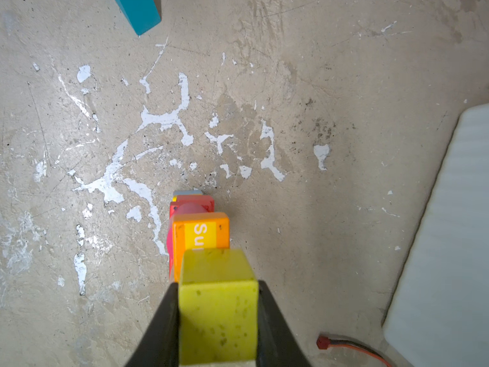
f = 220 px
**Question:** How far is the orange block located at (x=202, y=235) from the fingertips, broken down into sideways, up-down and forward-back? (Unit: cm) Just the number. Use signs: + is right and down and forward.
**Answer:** (-0.5, -1.4, 2.1)

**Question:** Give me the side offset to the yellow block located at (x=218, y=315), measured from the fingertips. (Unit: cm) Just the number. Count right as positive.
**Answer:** 0.2

